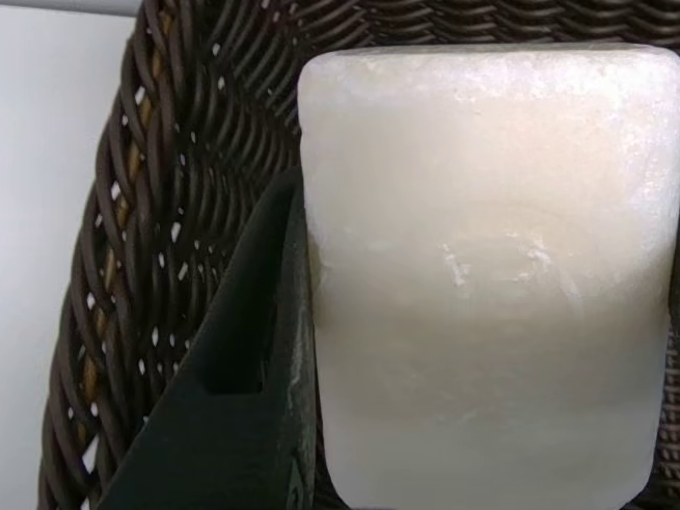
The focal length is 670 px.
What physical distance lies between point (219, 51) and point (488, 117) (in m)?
0.08

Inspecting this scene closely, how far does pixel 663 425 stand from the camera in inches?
8.26

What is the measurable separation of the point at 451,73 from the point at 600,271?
5.0 centimetres

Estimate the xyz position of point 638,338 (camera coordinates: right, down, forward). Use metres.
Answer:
(0.063, 0.018, 0.135)

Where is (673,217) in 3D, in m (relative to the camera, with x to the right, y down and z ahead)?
(0.069, -0.008, 0.130)

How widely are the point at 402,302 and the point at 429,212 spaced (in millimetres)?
20

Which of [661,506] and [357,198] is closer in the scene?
[357,198]

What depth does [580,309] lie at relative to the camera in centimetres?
13.4

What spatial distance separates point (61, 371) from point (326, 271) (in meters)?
0.06

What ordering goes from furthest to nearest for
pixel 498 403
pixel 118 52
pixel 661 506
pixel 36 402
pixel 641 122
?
pixel 118 52, pixel 36 402, pixel 661 506, pixel 498 403, pixel 641 122

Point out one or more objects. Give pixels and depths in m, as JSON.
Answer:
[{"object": "white soap-like block", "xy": [487, 269], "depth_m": 0.134}]

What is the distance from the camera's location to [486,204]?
5.11 inches

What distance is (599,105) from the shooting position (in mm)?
122

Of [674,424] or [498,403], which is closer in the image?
[498,403]

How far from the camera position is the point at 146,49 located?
15.6 centimetres

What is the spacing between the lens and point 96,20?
0.29 m

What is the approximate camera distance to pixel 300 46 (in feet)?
0.64

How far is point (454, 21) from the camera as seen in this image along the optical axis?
0.667 ft
